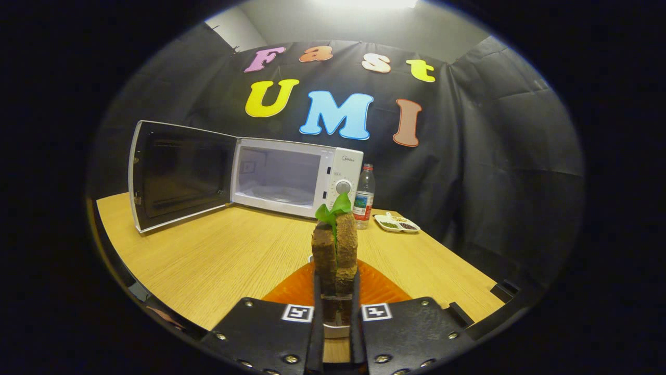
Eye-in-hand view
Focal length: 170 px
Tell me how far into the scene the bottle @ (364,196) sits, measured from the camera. Roughly 507 mm.
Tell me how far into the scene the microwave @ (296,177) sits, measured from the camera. Roughly 523 mm.
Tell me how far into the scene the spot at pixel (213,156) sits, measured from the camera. Roughly 369 mm.
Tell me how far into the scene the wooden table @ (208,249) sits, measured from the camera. Roughly 237 mm.
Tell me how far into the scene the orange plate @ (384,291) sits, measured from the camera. Roughly 86 mm.
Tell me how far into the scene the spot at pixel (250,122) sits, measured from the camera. Roughly 773 mm.
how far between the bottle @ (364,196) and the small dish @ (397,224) Roughly 188 mm.
